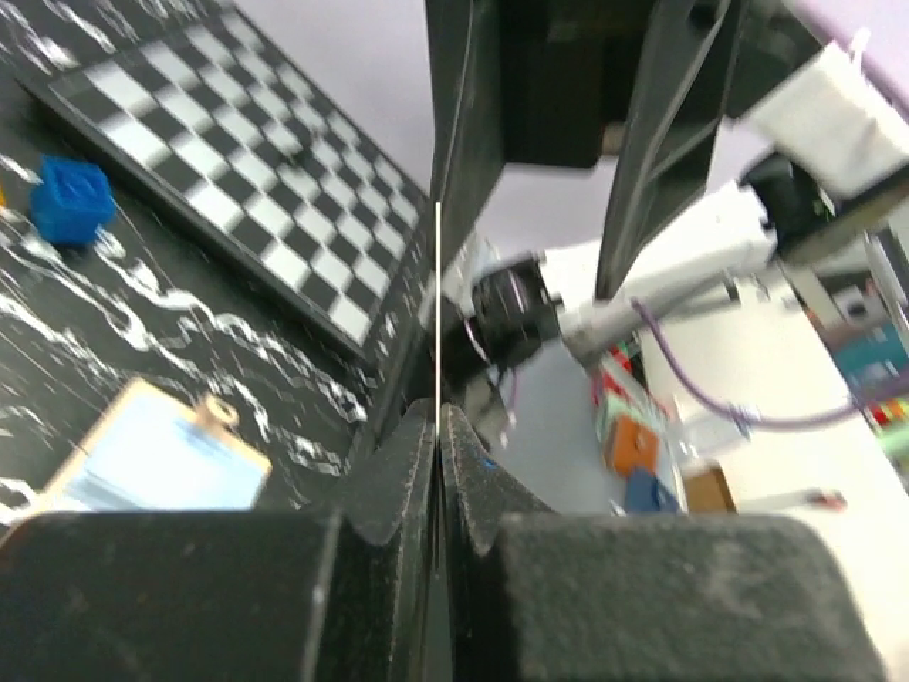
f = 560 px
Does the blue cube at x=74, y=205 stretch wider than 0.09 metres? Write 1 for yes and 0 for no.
0
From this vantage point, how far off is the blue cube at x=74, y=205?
About 33.2 centimetres from the camera.
